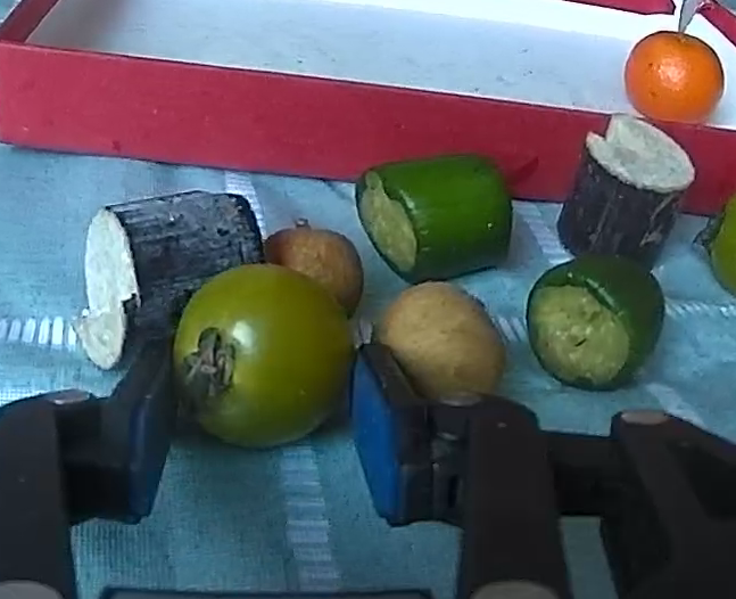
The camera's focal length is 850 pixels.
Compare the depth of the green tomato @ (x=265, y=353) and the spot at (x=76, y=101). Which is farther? The spot at (x=76, y=101) sits farther back.
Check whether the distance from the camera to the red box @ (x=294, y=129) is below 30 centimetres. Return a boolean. true
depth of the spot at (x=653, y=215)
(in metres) 0.229 metres from the camera.
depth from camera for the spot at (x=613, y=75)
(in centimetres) Looks like 37.7 centimetres.
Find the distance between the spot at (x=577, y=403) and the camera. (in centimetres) Close to 19.2 centimetres.
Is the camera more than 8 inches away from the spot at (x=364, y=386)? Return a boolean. false
